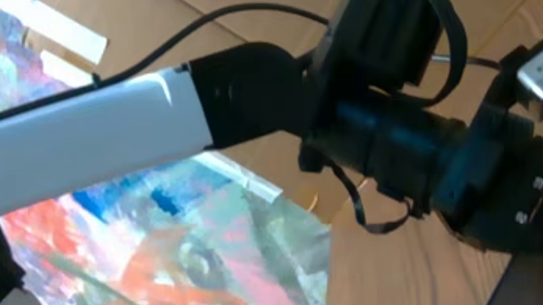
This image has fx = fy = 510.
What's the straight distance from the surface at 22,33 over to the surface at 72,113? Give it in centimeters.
64 centimetres
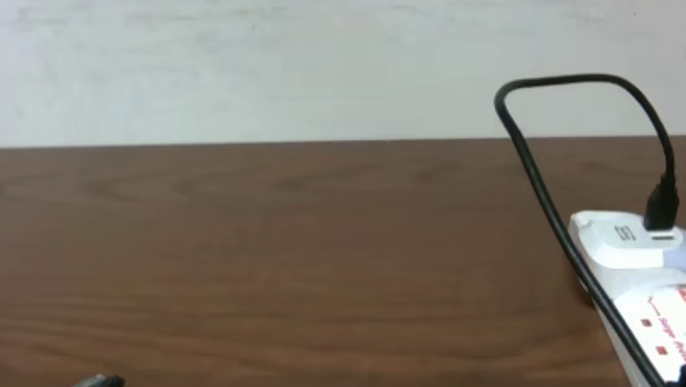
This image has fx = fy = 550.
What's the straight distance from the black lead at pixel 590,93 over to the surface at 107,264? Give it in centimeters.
50 centimetres
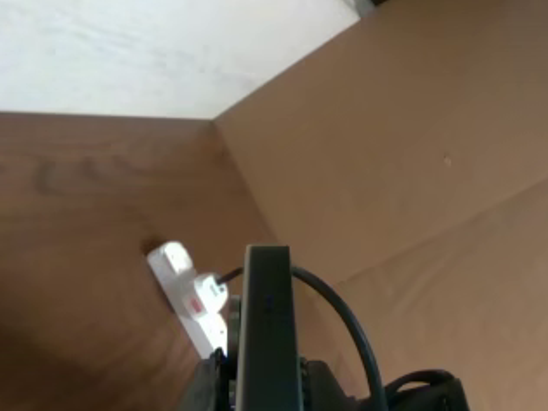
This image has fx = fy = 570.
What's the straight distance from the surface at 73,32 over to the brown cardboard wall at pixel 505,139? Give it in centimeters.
73 centimetres
